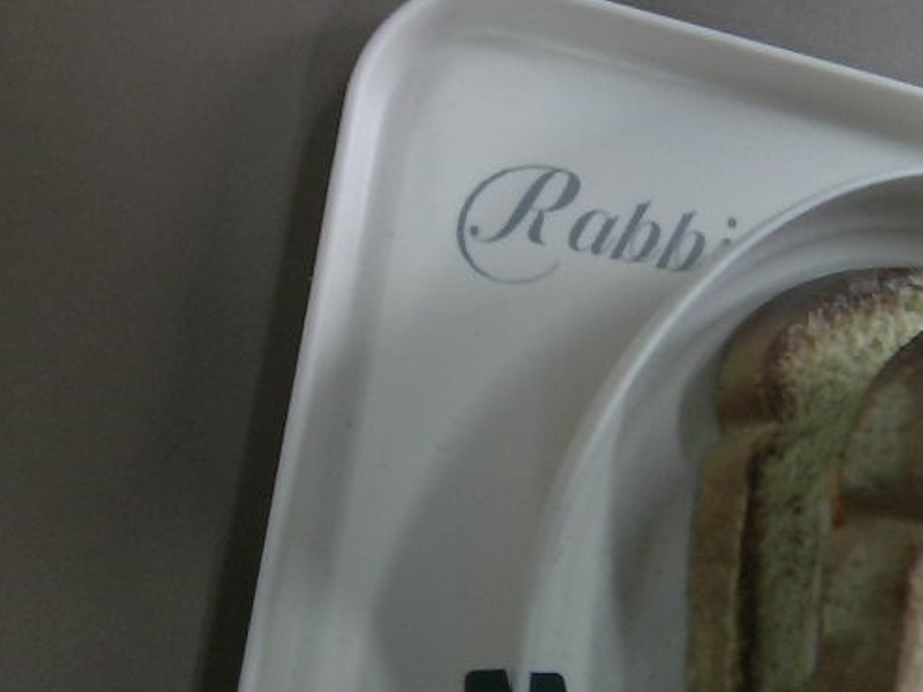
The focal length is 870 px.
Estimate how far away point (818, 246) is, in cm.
19.6
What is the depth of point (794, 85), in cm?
22.1
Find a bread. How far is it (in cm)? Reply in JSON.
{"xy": [800, 362], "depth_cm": 17.4}
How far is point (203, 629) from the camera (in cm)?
17.6
